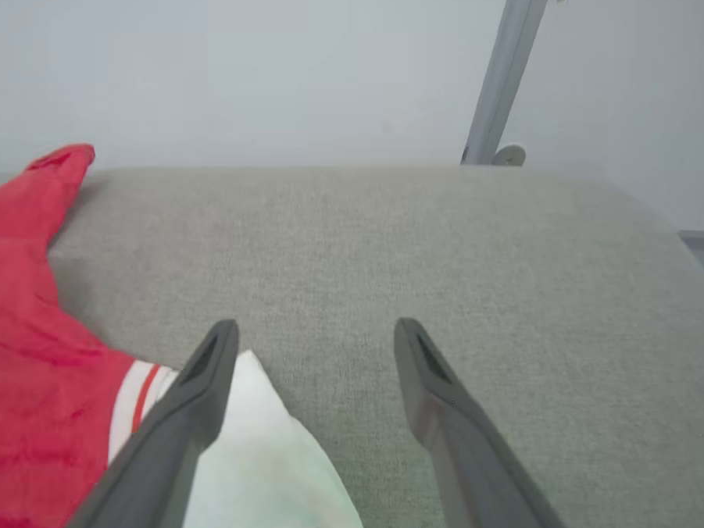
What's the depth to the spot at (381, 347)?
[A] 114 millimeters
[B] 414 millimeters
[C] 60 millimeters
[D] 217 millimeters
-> [D]
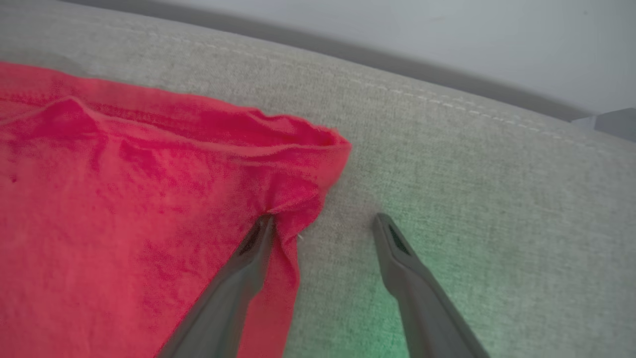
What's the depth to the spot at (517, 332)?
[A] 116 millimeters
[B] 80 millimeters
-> [A]
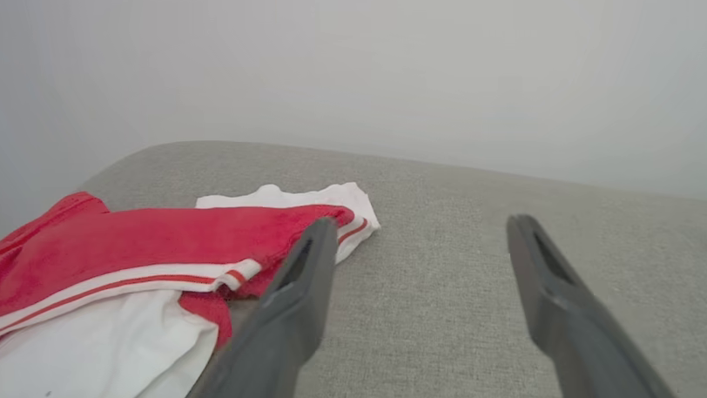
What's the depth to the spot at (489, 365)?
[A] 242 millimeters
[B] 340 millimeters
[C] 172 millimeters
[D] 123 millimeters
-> [A]
